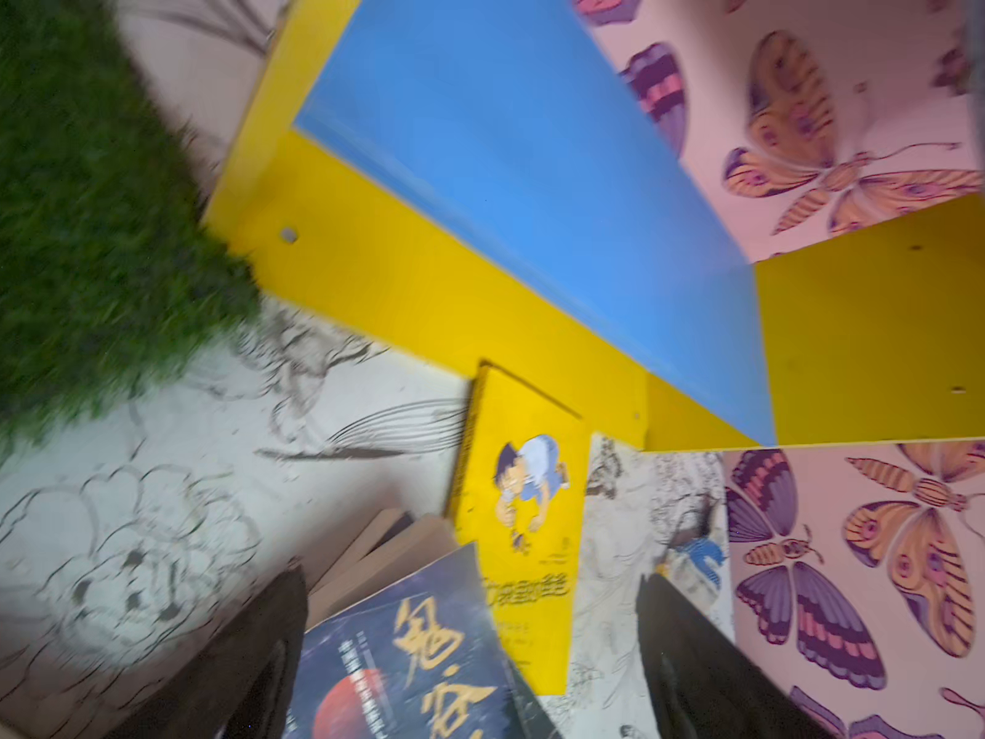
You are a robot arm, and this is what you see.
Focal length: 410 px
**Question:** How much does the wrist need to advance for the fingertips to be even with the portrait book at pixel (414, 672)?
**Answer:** That'd be 0.064 meters.

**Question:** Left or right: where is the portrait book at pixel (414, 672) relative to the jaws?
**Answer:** Going by the photo, left.

